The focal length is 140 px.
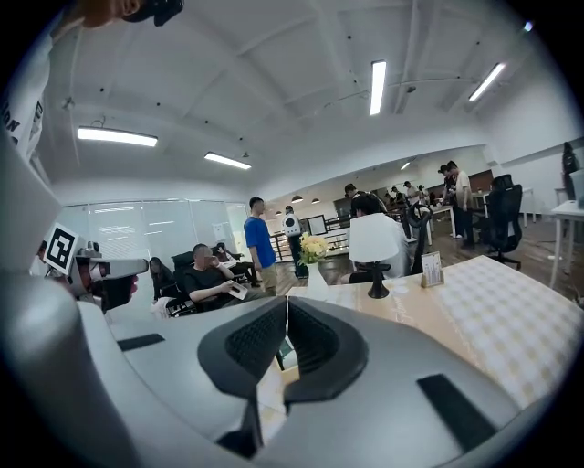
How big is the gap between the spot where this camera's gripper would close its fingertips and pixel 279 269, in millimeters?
4083

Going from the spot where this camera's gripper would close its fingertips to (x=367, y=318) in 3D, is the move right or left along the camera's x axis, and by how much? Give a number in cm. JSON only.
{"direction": "right", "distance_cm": 5.4}

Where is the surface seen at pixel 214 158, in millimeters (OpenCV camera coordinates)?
(-1489, -1431, 2367)

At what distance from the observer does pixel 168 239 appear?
7.675 ft

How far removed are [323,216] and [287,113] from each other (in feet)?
8.371

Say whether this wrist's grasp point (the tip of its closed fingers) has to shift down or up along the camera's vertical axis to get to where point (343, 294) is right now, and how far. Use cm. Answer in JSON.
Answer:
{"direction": "down", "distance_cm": 27.2}

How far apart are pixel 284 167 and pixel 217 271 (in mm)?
3587

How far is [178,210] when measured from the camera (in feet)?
8.660

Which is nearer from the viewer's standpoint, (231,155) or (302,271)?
(302,271)

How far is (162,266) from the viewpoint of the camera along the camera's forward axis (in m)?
1.804

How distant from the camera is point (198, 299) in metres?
1.054

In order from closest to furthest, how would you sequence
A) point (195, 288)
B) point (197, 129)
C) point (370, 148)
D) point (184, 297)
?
point (195, 288) < point (184, 297) < point (197, 129) < point (370, 148)

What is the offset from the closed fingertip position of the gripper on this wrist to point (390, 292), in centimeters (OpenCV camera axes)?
(46.7, 22.9, 41.2)

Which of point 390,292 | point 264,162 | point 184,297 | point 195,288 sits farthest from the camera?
point 264,162

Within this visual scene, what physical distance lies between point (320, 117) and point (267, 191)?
266.6 centimetres

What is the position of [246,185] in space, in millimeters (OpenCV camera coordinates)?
(-1556, -1645, 4744)

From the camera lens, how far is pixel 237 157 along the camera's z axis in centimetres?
372.7

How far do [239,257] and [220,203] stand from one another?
1678mm

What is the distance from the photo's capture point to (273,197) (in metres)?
4.346

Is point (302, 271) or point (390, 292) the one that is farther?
point (302, 271)

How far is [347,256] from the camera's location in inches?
138.22

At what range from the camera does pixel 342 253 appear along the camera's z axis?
3.808m

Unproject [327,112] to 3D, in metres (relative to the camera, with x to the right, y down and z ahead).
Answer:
(0.914, -2.875, 2.707)

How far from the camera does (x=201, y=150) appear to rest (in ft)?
9.404

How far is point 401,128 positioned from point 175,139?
540.8cm

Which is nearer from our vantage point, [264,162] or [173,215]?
[173,215]

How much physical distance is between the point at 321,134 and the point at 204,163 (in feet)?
11.122
